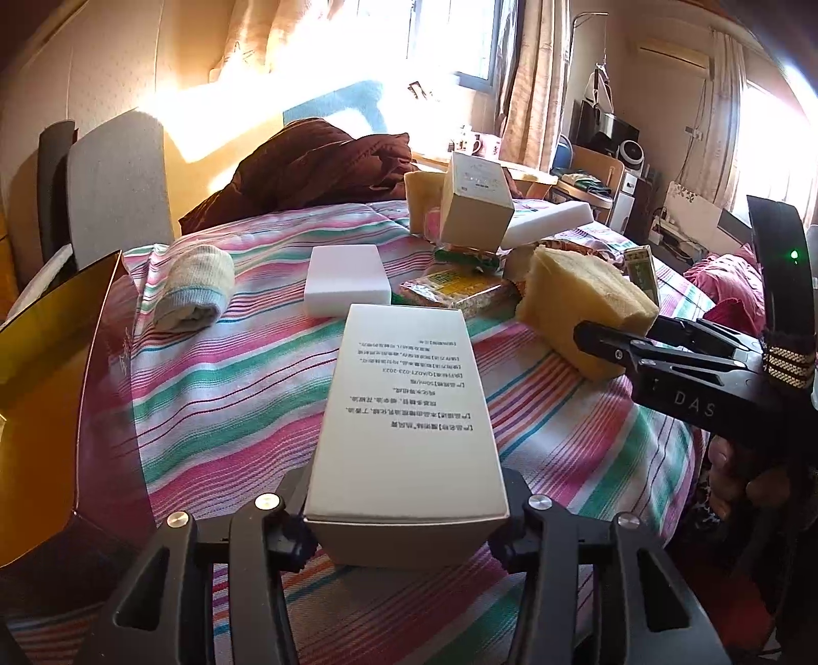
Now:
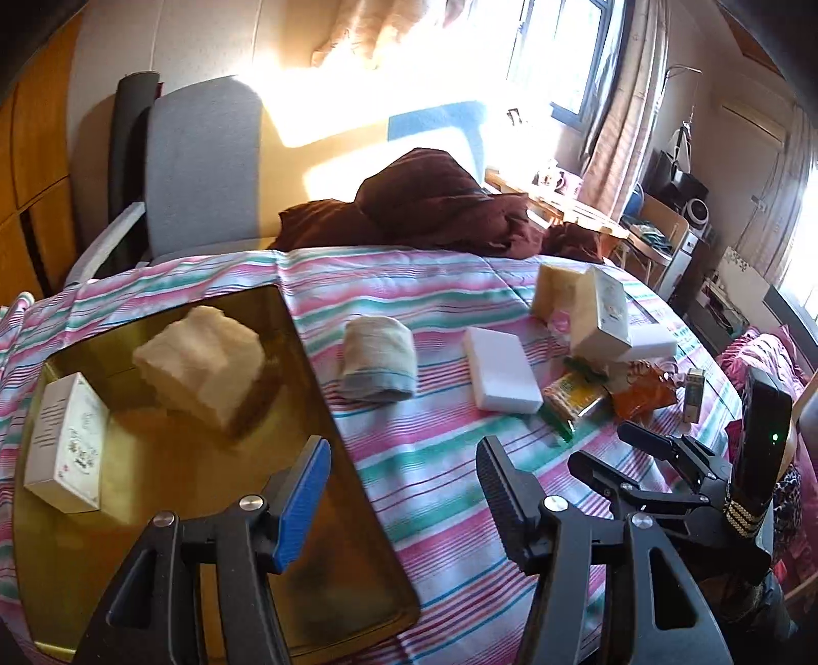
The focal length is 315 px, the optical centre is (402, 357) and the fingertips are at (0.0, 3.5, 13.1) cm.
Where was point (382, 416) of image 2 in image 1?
[191, 342]
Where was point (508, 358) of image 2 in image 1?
[354, 262]
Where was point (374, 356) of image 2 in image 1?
[178, 278]
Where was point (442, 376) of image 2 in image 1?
[275, 297]
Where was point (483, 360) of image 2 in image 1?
[318, 267]
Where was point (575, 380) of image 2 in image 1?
[456, 274]
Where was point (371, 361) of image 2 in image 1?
[174, 284]
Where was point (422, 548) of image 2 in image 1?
[180, 484]
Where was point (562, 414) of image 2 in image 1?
[427, 305]
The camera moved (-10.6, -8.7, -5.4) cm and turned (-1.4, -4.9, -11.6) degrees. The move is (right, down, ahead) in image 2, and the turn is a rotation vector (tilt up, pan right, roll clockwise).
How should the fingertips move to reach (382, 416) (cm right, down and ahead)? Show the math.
In image 1: (191, 342)
Lens distortion: too large to triangulate
Depth ≈ 24.1 cm
Right of the camera = (x − centre x) × depth ÷ focal length = (382 − 402) × 24.1 ÷ 315 = -1.5 cm
Down from the camera = (y − centre y) × depth ÷ focal length = (416 − 357) × 24.1 ÷ 315 = 4.5 cm
Offset = (right, down, depth) − fingertips = (-1.5, 4.5, 24.1) − (0.0, 3.5, 13.1) = (-1.5, 1.0, 11.0) cm
Between the fingers? no
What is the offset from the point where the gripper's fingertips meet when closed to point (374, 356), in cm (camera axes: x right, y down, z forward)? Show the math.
In image 1: (178, 278)
Lens distortion: too large to triangulate
Depth ≈ 23.9 cm
Right of the camera = (x − centre x) × depth ÷ focal length = (374 − 402) × 23.9 ÷ 315 = -2.1 cm
Down from the camera = (y − centre y) × depth ÷ focal length = (356 − 357) × 23.9 ÷ 315 = -0.1 cm
Offset = (right, down, depth) − fingertips = (-2.1, -0.1, 23.9) − (0.0, 3.5, 13.1) = (-2.1, -3.6, 10.8) cm
Between the fingers? no
